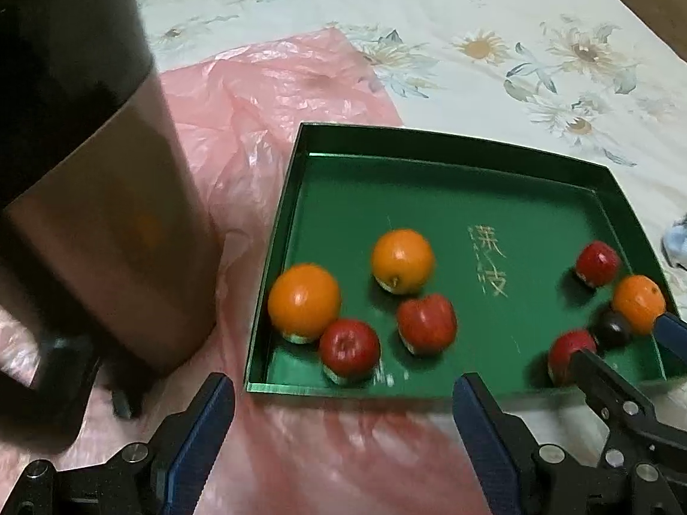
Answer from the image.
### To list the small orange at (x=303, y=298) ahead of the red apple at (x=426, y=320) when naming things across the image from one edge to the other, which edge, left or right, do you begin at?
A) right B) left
B

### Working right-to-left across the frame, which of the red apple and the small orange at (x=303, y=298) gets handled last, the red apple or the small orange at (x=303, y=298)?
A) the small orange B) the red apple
A

